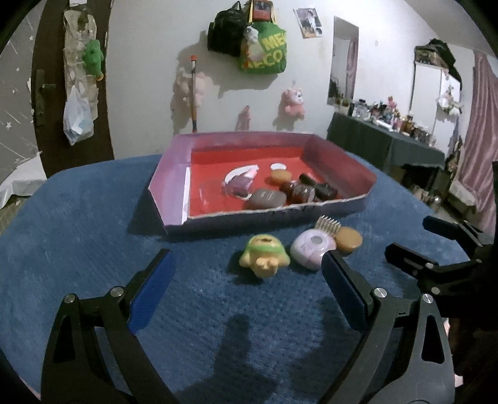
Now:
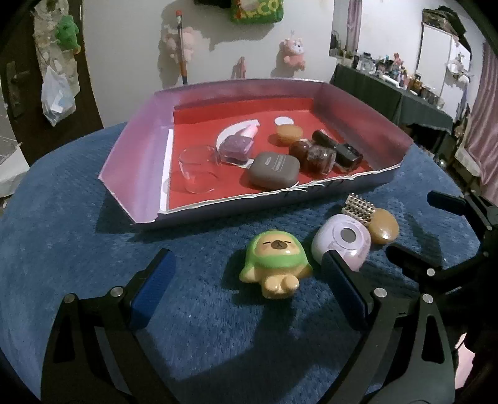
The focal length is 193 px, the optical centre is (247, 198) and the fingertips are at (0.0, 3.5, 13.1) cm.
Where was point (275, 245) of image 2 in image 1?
[263, 240]
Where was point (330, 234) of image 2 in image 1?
[303, 239]
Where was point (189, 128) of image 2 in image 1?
[203, 167]
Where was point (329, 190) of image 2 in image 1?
[305, 213]
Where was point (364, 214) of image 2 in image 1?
[331, 229]
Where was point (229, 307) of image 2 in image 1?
[230, 285]
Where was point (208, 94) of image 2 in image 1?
[218, 141]
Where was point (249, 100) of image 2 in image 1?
[251, 148]
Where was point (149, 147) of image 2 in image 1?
[170, 179]
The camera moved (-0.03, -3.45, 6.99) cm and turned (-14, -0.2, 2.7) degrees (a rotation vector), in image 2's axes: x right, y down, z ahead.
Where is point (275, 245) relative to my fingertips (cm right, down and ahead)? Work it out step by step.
Match in image 1: (263, 240)
Lens distortion: small
Without the rotation = (263, 240) rotated by (14, 0.2, -2.7) degrees = (264, 191)
Disparity in y = 191 - 245 = -54 px
Pixels from centre = 191 - 198 = -7 px
Depth = (focal length * move down - pixels from centre * move ahead) / disparity = (193 * (-3.45) - (-7) * 6.99) / (-54) = (-665.85 - (-48.93)) / (-54) = -616.92 / (-54) = 11.4 cm
Right of the camera = (x - centre x) * depth / focal length = (275 - 247) * 11.4 / 193 = 1.7 cm
Down from the camera = (y - centre y) * depth / focal length = (245 - 198) * 11.4 / 193 = 2.8 cm
Offset = (right, down, depth) - fingertips = (1.7, 2.8, 11.4) - (0.0, 3.5, 13.1) = (1.7, -0.7, -1.7) cm
Between the fingers? maybe
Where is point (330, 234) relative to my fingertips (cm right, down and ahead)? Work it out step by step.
Match in image 1: (303, 239)
Lens distortion: small
Without the rotation = (303, 239) rotated by (14, 0.2, -2.7) degrees = (303, 189)
Disparity in y = 189 - 234 = -45 px
Pixels from centre = 189 - 198 = -9 px
Depth = (focal length * move down - pixels from centre * move ahead) / disparity = (193 * (-3.45) - (-9) * 6.99) / (-45) = (-665.85 - (-62.91)) / (-45) = -602.94 / (-45) = 13.4 cm
Right of the camera: about 6.3 cm
Down from the camera: about 2.7 cm
Offset = (right, down, depth) - fingertips = (6.3, 2.7, 13.4) - (0.0, 3.5, 13.1) = (6.3, -0.8, 0.3) cm
Between the fingers? no
